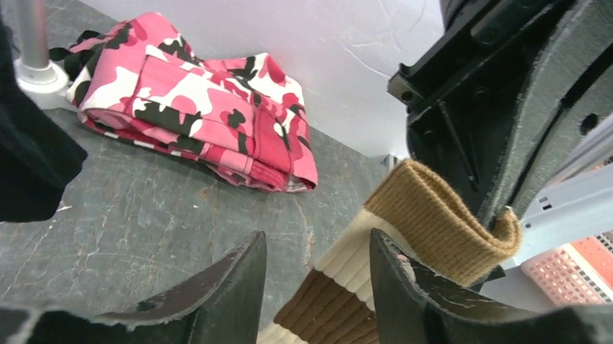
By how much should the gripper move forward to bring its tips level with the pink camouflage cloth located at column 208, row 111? That'd be 275 millimeters.
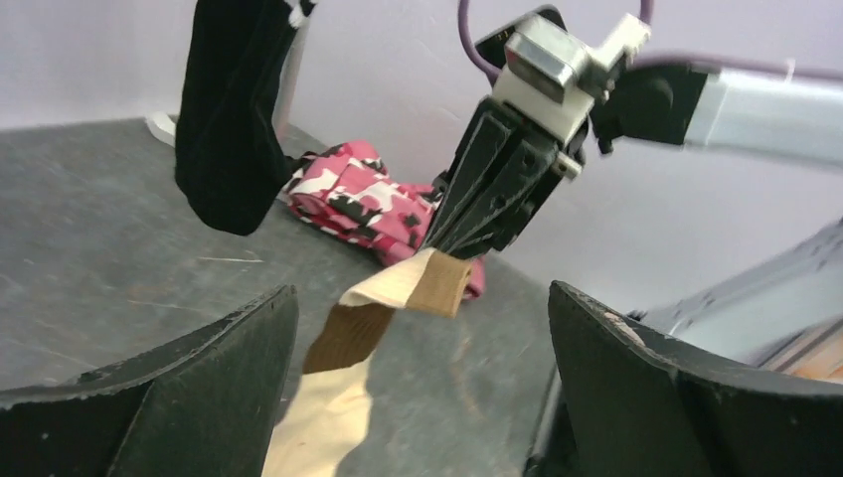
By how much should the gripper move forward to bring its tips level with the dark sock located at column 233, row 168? That'd be 193 millimeters.
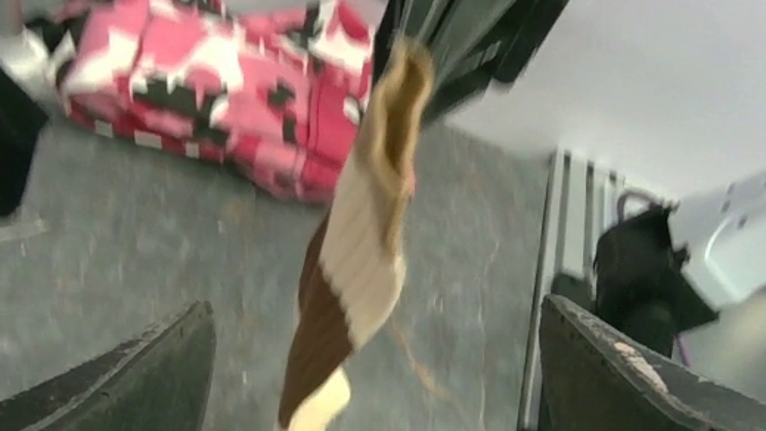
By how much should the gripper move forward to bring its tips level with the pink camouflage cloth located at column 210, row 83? That'd be 347 millimeters.
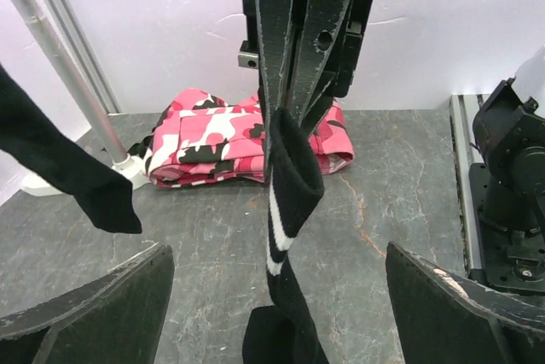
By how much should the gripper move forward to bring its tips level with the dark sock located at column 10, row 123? That'd be 108 millimeters.
